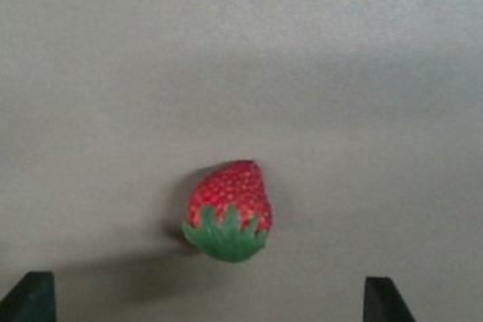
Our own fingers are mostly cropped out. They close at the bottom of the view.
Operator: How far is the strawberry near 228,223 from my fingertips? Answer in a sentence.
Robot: The distance separating the strawberry near 228,223 from the fingertips is 2.7 cm.
